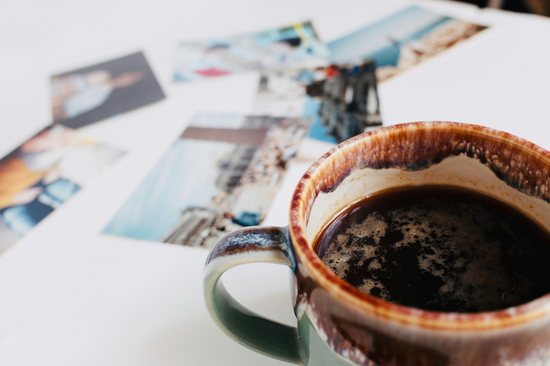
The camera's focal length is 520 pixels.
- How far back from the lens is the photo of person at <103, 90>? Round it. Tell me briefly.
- Its depth is about 0.40 m.
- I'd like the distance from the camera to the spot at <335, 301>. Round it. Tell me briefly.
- 0.16 m or so.
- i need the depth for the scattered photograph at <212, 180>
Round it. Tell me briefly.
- Somewhere near 0.31 m.
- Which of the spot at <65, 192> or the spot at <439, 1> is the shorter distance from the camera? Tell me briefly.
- The spot at <65, 192>, it seems.
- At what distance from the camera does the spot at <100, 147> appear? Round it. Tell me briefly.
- It's 0.35 m away.
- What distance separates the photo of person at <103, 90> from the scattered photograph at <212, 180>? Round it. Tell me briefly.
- Straight line: 0.15 m.
